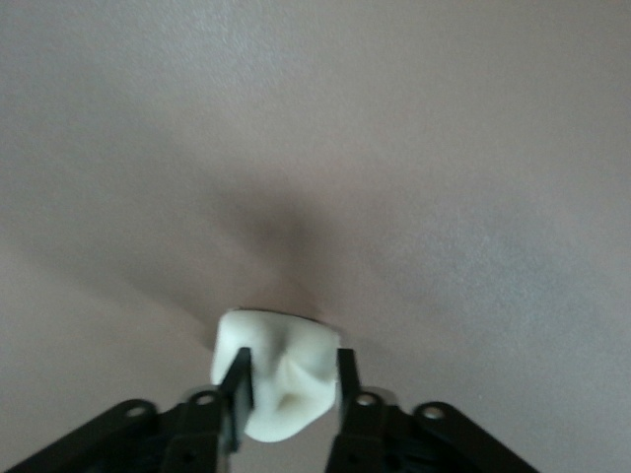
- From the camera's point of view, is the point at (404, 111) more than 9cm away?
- yes
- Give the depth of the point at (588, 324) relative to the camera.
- The point at (588, 324) appears at a camera distance of 17.9cm.
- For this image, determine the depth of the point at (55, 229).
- From the viewpoint of this photo, the point at (55, 229) is 16.7cm away.
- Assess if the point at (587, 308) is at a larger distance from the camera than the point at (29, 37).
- yes
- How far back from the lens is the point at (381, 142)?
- The estimated depth of the point at (381, 142) from the camera is 15.7cm.
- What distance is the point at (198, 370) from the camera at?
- The camera's distance to the point at (198, 370) comes out to 18.6cm.
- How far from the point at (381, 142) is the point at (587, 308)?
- As the crow flies, the point at (587, 308) to the point at (381, 142) is 12.5cm.
